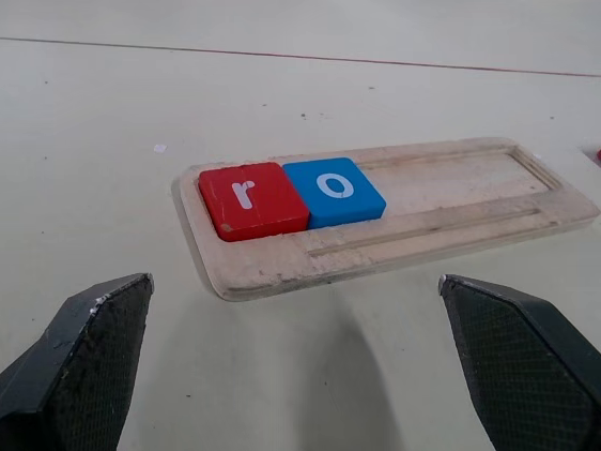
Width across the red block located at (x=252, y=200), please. Around 3.2 centimetres.
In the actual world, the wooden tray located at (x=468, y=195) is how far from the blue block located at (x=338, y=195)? Around 6.3 centimetres.
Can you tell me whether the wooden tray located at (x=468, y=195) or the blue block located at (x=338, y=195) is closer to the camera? The blue block.
